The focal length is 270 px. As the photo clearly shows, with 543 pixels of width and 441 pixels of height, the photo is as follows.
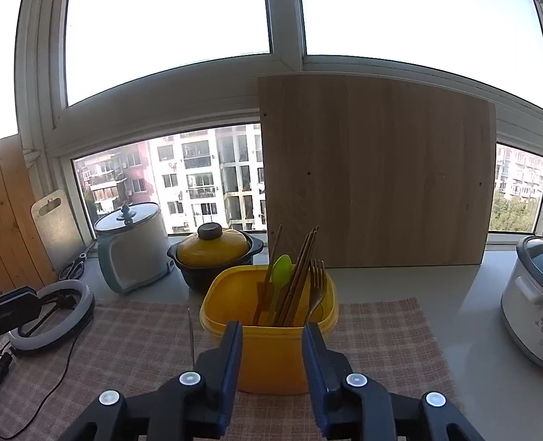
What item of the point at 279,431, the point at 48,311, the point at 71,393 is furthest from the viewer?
the point at 48,311

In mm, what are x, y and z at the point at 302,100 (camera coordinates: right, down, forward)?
(61, -239, 491)

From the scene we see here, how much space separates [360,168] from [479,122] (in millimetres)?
335

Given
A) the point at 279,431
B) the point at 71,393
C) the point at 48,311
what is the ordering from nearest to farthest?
the point at 279,431, the point at 71,393, the point at 48,311

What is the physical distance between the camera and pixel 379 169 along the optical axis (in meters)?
0.512

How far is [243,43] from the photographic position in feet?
1.655

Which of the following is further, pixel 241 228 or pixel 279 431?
pixel 241 228

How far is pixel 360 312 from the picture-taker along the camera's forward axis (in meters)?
0.436

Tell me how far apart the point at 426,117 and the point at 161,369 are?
0.681 metres

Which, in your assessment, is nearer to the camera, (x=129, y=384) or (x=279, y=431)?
(x=279, y=431)

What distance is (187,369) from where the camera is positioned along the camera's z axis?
0.342 m

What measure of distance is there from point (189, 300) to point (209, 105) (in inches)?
16.24

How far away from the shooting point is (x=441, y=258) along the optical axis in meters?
0.549

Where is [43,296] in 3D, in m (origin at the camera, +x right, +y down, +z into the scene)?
(-0.593, 0.171, 0.490)

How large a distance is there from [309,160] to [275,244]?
192mm

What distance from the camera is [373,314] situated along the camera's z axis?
429 mm

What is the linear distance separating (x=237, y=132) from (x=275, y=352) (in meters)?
0.521

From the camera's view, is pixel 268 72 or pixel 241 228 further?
pixel 241 228

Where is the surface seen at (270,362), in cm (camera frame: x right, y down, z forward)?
(-0.1, 15.1, 26.0)

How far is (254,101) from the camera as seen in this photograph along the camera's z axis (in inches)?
20.61

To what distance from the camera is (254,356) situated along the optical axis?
0.257 m

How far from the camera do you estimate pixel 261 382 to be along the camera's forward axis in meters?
0.284

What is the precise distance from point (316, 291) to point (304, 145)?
1.009ft
